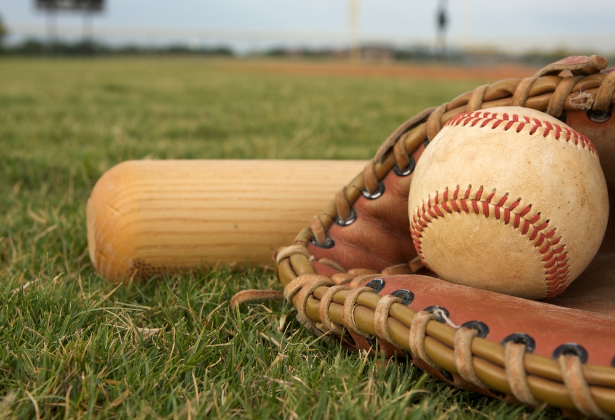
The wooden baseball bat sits 0.446 meters from the camera.
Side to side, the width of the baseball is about 0.075 meters.
